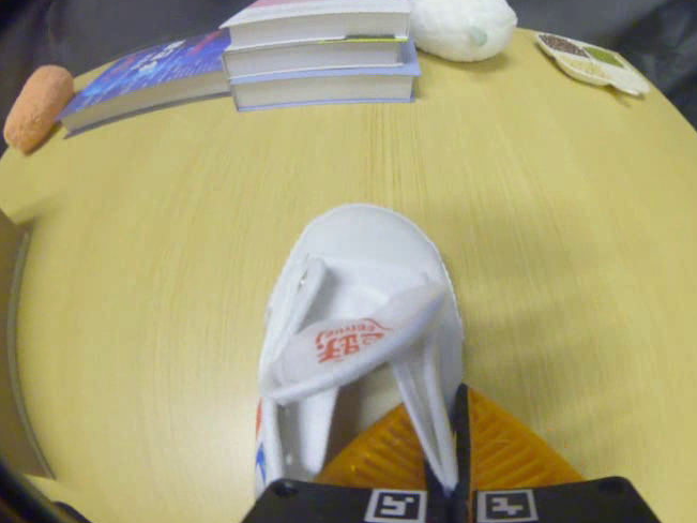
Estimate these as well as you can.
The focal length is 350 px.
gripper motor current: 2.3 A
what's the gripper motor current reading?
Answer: The gripper motor current is 2.3 A.
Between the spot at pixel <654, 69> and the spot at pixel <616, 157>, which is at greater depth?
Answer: the spot at pixel <654, 69>
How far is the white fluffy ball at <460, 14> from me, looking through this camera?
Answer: approx. 26.0 cm
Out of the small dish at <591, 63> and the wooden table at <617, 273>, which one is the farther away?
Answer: the small dish
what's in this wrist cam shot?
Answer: A white shoe with straps sits at an orange-fingered gripper on a pale wood-grain table, with books, an orange object, a white fuzzy object and a small divided dish toward the back.
